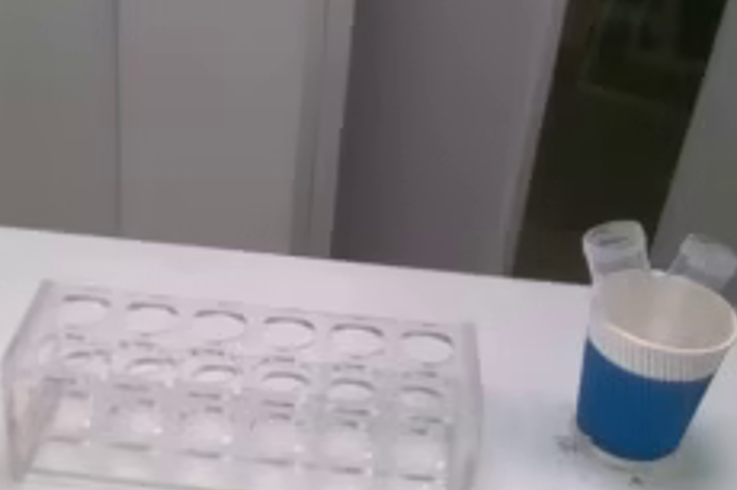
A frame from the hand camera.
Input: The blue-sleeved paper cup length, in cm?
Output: 10.2 cm.
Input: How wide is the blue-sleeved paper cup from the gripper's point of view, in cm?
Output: 6.5 cm.
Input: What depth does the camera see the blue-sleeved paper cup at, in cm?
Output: 56.0 cm.
